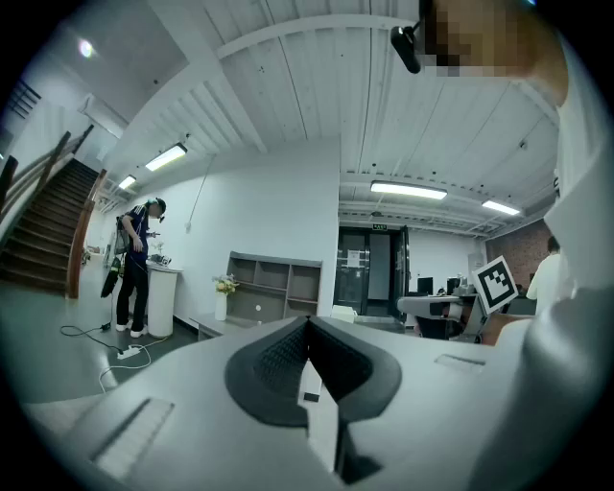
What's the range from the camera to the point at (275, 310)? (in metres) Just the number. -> 1.187
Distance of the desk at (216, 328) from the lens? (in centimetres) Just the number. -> 83.0
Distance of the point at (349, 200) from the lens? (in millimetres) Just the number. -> 2836
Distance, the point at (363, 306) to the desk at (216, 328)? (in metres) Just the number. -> 3.488
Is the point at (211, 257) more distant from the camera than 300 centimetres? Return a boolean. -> false
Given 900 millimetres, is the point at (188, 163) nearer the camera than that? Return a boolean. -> false
